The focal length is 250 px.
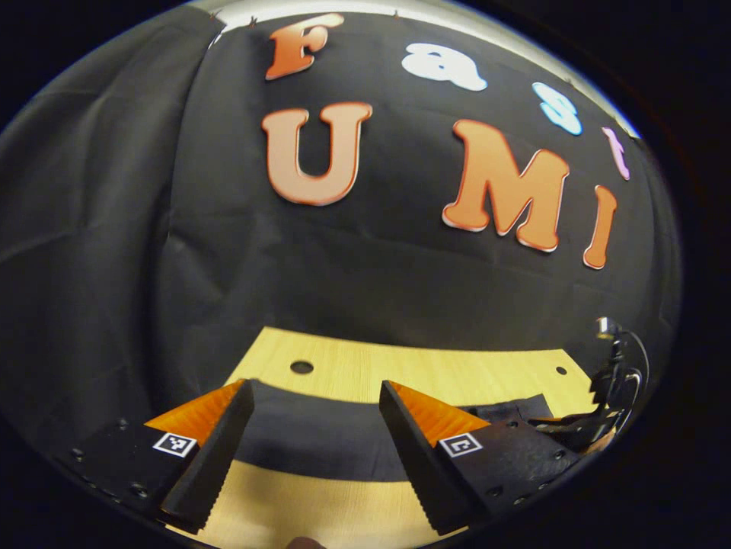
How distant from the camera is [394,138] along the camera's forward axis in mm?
496

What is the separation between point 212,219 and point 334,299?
1.421 feet

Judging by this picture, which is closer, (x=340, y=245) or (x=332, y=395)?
(x=332, y=395)

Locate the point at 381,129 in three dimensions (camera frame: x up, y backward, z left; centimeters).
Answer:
(39.1, -48.9, -5.7)

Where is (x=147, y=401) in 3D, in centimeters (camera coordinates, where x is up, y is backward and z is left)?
(-42.7, -39.3, 60.3)

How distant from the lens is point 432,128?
475 mm

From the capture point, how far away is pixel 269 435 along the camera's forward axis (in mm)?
298

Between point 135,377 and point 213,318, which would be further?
point 213,318

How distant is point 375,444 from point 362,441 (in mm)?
24

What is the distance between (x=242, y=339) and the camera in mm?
667

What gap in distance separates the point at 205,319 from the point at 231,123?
2.217 ft

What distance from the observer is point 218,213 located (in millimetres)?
567

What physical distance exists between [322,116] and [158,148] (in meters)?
0.458

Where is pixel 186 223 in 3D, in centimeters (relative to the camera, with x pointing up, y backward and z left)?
(18.0, -55.9, 51.4)

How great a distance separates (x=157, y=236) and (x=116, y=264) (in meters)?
0.168

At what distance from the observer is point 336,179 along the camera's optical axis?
1.784 ft

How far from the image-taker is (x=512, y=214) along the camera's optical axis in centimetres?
53.5

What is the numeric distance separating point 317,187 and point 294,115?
24.1cm

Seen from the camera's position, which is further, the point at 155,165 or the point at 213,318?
the point at 213,318

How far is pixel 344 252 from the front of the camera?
605 millimetres

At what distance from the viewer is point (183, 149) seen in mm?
465
